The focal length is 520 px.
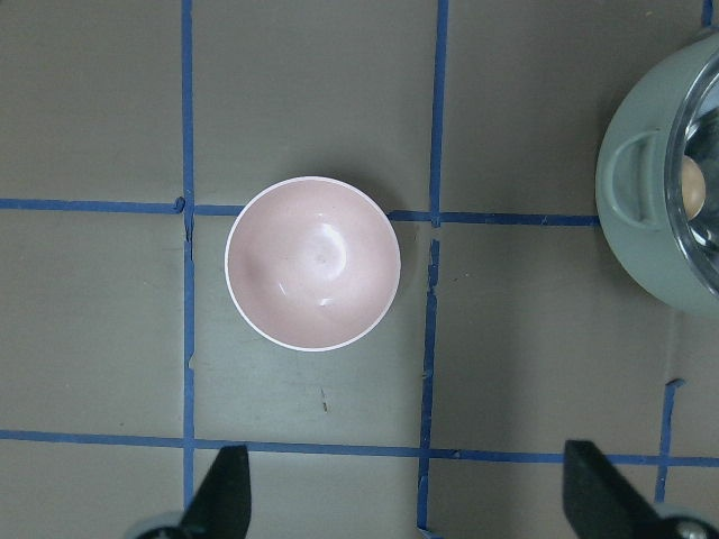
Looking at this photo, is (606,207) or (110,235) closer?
(606,207)

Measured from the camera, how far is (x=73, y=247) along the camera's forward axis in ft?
1.686

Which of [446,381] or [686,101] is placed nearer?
[686,101]

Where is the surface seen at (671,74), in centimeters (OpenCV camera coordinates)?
(23.5, -14.9, 39.6)

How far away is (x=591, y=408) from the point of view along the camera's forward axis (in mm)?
518

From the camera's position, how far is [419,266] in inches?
19.99

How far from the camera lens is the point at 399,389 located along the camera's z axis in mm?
521

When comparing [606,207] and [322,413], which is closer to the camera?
[606,207]

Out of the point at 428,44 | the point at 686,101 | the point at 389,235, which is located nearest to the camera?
the point at 686,101

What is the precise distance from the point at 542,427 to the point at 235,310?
0.328m

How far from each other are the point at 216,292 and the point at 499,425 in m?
0.313

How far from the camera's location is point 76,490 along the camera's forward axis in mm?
541

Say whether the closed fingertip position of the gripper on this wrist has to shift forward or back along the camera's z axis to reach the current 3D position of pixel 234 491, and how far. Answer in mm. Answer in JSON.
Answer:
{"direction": "back", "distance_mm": 30}

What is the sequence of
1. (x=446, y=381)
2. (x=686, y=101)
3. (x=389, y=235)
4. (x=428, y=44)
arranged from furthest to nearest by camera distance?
(x=446, y=381) > (x=428, y=44) > (x=389, y=235) > (x=686, y=101)

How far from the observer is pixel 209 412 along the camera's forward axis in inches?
20.82

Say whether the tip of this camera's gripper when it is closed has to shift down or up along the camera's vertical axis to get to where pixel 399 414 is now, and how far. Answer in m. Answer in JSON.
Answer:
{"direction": "down", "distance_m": 0.089}

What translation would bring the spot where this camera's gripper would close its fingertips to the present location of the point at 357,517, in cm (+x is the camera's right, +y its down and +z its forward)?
(-1.9, 19.9, 37.6)

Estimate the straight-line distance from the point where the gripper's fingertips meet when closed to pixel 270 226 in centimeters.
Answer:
34.9

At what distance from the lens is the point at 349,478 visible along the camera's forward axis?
532mm

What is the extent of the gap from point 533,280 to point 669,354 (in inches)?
6.07

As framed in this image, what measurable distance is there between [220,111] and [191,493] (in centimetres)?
38.8

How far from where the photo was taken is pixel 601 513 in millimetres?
122

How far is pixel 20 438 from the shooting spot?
53.6cm

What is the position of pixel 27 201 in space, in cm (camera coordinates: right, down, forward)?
(-33.2, -6.6, 51.0)

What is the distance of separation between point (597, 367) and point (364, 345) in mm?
231

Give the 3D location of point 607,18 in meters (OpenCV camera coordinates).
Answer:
(0.225, -0.232, 0.479)

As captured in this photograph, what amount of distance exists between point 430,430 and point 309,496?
143 millimetres
